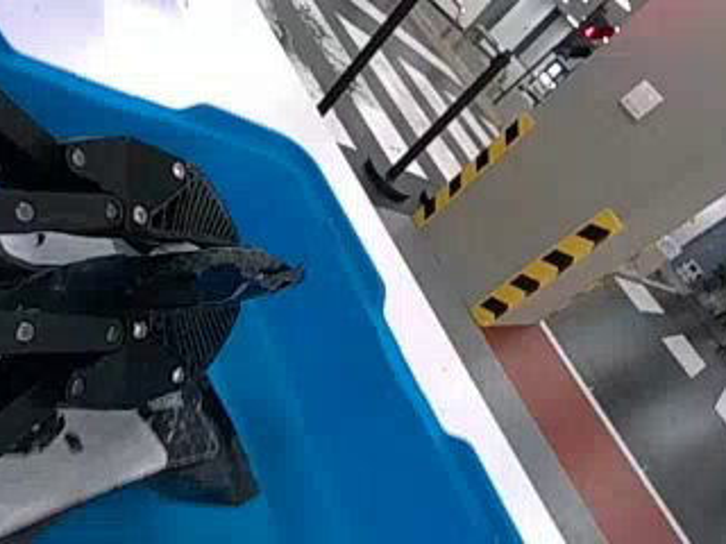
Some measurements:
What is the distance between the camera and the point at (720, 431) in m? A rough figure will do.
4.9 meters
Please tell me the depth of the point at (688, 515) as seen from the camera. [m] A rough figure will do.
2.8 meters
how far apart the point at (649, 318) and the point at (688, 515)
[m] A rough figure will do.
4.0 meters
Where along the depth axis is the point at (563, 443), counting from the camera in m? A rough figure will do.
2.3 meters
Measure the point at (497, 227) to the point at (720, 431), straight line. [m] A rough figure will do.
4.4 meters
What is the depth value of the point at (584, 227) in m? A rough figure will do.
2.1 meters
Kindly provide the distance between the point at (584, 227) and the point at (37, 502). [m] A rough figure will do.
2.2 meters
